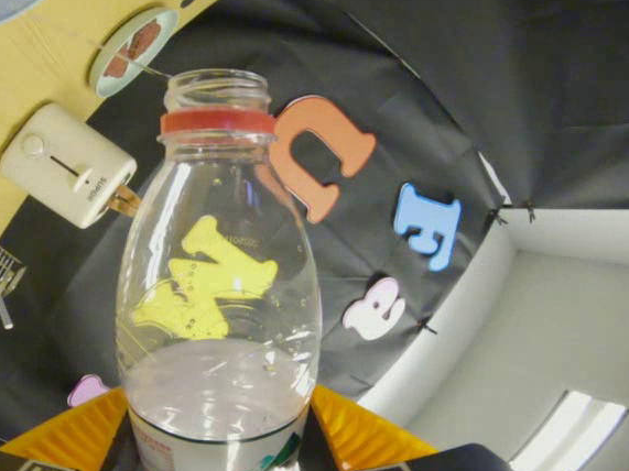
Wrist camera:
Need depth of pixel column 441, row 210 from the camera.
Answer:
1275 millimetres.
Is pixel column 398, row 7 at less than 1700 millimetres from the camera? Write 1 for yes and 0 for no.
Answer:
1
From this vantage point, how far off is pixel column 463, row 100?
Answer:
1071 millimetres.
checking depth order, pixel column 349, row 17 or pixel column 453, row 381 nearer the camera?
Answer:
Pixel column 349, row 17.
What depth does the camera see pixel column 410, row 81 at?
Answer:
1062 millimetres.
